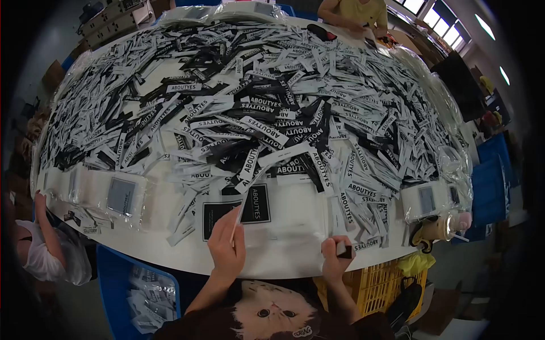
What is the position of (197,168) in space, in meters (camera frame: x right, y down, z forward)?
(-0.157, -0.001, 0.358)

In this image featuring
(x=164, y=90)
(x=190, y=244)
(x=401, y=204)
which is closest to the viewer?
(x=190, y=244)

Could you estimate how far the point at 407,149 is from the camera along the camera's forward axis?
45.1cm

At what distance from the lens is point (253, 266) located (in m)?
0.343

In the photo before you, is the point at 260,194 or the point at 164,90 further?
the point at 164,90

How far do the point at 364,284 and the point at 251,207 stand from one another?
1.548ft

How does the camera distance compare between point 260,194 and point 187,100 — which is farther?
point 187,100

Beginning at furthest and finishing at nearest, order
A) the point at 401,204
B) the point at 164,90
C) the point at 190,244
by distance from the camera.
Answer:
the point at 164,90 > the point at 401,204 > the point at 190,244

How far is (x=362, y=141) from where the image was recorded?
47.7 centimetres

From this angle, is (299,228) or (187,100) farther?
(187,100)

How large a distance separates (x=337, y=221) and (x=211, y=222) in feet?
0.970

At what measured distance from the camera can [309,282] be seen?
440 millimetres

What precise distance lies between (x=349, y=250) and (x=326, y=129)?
0.312m

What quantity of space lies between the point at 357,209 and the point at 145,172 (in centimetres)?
56.9

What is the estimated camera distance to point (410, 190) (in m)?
0.412

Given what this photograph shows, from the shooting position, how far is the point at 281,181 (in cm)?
37.8

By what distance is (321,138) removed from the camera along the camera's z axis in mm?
441

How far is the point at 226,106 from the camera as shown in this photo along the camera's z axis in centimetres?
43.8

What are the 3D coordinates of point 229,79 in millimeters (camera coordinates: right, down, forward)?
(-127, -284, 486)

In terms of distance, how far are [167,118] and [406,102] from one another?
3.077 feet

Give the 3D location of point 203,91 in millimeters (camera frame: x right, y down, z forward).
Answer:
(-204, -241, 472)

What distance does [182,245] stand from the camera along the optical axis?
0.340 meters

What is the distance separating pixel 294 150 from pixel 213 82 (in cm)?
35.1
